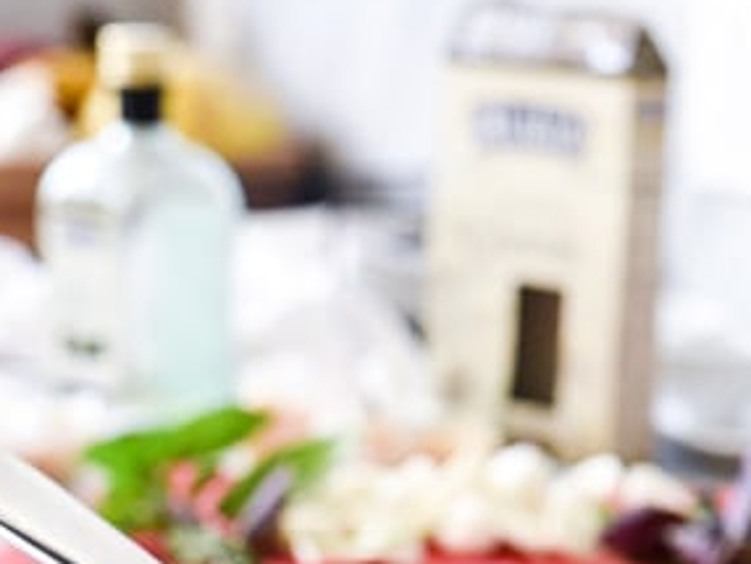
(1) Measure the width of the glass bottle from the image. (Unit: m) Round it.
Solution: 0.1 m
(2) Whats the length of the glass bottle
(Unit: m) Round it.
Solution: 0.2 m
